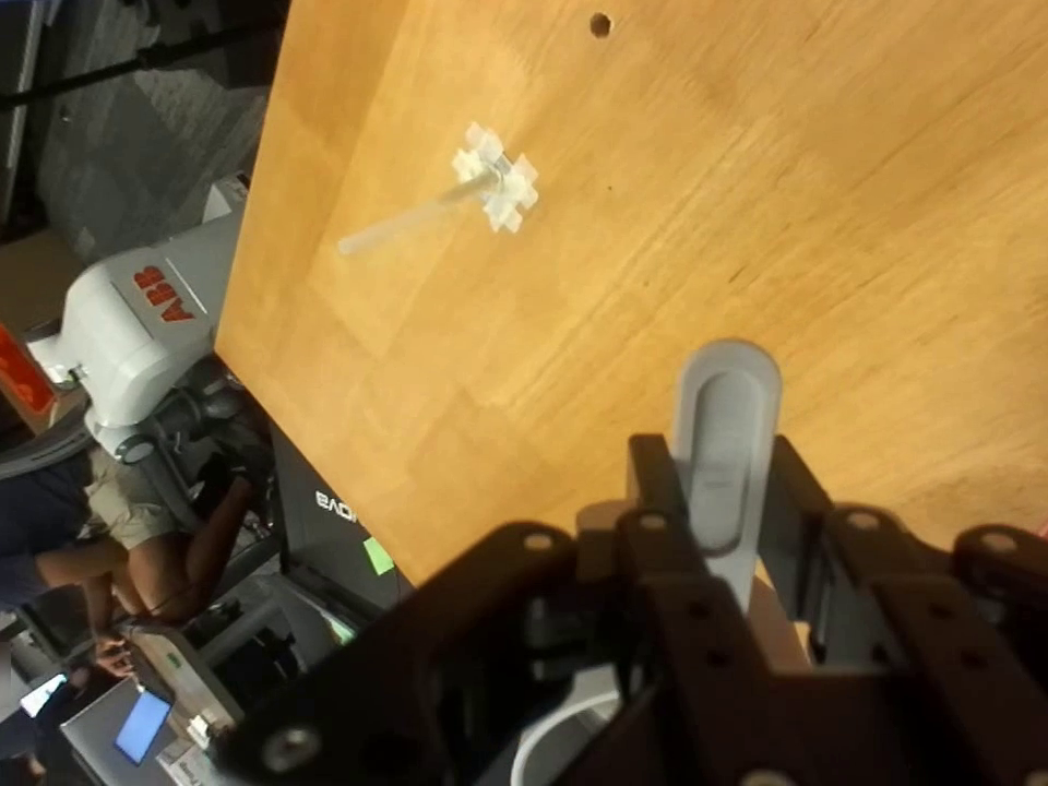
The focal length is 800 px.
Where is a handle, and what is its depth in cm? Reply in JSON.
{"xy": [729, 457], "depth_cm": 15.6}
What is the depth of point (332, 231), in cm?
50.5
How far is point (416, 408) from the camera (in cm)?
55.4
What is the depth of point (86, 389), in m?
1.77
